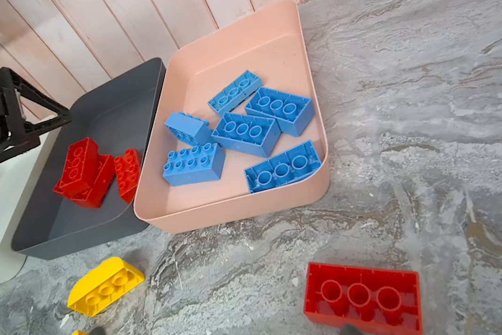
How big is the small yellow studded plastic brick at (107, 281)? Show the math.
True size ~ 6.9 cm
Endpoints: (71, 308), (131, 265)
Size in the image = sqrt((131 - 71)**2 + (308 - 265)**2) = 74 px
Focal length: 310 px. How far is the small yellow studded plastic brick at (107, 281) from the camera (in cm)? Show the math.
Depth = focal length * true size / size in the image = 310 * 6.9 / 74 = 28.9 cm
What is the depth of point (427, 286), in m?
0.194
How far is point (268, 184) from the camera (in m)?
0.266
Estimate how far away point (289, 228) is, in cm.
25.9
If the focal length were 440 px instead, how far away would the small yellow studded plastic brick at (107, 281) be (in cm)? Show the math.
Depth = focal length * true size / size in the image = 440 * 6.9 / 74 = 41.0 cm
